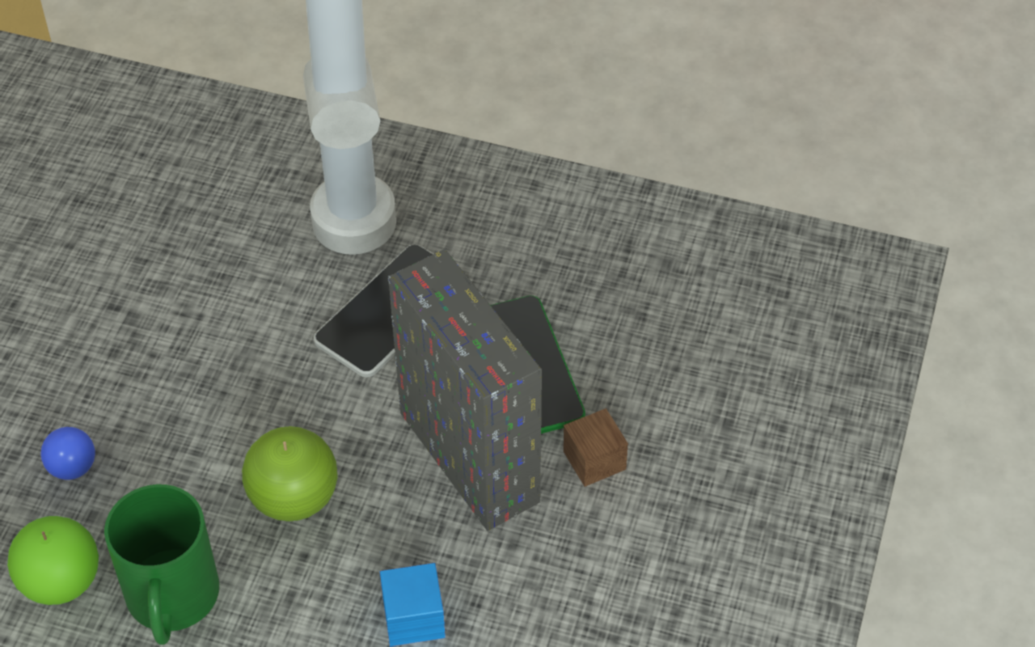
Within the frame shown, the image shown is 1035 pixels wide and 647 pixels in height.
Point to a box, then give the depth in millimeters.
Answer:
[467, 388], 1604 millimeters

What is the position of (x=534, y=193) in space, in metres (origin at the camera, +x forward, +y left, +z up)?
(1.982, -0.017, 0.130)

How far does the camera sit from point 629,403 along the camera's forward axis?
182.4cm

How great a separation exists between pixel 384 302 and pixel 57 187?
1.215ft

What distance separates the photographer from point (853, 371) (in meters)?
1.85

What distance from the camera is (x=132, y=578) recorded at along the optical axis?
1.62 m

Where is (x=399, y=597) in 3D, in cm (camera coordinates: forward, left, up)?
(164.7, 9.8, -22.8)

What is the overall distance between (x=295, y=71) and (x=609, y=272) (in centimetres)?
144.1

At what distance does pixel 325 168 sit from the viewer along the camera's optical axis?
6.144ft

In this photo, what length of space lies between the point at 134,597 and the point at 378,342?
0.35 meters

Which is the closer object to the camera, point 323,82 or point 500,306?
point 323,82

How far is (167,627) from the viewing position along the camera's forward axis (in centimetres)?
165.1

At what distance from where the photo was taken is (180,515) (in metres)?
1.68

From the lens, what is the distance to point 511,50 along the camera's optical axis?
3.27 m

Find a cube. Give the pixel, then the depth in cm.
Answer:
(595, 447), 174.4 cm

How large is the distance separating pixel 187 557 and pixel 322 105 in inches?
16.96

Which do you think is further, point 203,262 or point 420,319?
point 203,262

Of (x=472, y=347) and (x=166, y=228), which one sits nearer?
(x=472, y=347)

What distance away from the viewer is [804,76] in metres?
3.23
